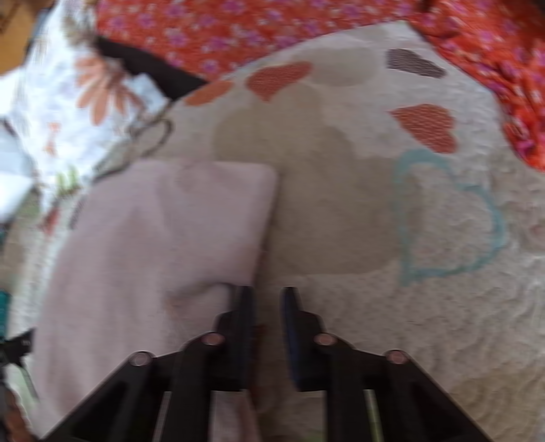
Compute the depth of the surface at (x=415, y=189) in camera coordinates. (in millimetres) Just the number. 135
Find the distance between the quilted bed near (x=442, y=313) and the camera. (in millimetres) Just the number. 95
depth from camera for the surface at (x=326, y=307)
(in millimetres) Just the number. 121
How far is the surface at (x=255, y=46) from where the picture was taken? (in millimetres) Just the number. 326
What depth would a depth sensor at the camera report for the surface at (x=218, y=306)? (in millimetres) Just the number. 122
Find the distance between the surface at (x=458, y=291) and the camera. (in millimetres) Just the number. 96
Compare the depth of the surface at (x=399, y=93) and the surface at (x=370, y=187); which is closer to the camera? surface at (x=370, y=187)
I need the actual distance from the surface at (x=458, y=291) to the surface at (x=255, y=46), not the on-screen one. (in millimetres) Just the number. 431
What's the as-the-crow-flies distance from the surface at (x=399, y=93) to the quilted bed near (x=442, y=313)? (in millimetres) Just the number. 189
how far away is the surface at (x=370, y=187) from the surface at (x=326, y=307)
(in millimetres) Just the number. 82
